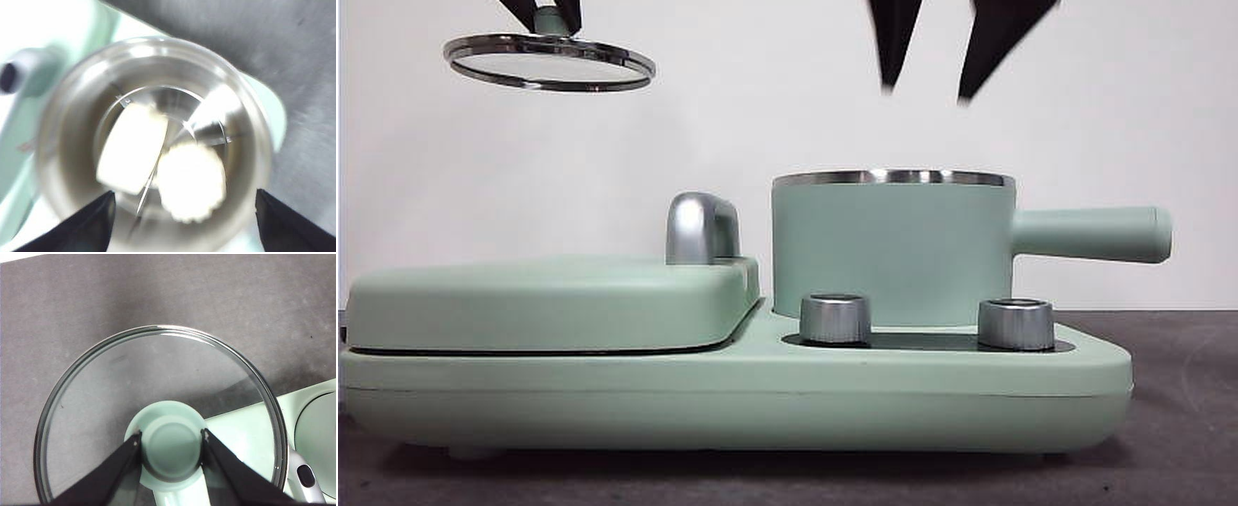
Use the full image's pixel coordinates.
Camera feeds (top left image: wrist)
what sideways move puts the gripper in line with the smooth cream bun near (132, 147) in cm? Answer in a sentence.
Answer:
The sideways correction needed to align the end effector with the smooth cream bun near (132, 147) is 3.7 centimeters to the left.
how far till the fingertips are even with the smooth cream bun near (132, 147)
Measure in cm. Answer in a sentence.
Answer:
The approach-axis offset between the TCP and the smooth cream bun near (132, 147) is 7.7 centimeters.
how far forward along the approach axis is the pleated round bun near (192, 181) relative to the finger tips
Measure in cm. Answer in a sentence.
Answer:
In the gripper's forward direction, the gap from the tips to the pleated round bun near (192, 181) measures 7.3 centimeters.
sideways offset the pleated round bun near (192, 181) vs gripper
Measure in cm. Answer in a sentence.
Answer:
For the fingers to line up with the pleated round bun near (192, 181), the hand should shift 0.4 centimeters to the right.
